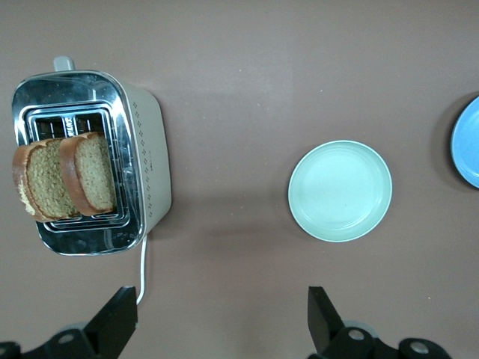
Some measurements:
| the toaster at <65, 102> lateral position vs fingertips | 21.4 centimetres left |
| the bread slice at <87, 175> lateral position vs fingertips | 18.0 centimetres left |
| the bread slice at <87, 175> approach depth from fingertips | 19.4 centimetres |
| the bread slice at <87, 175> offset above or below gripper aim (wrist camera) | 5.4 centimetres up |
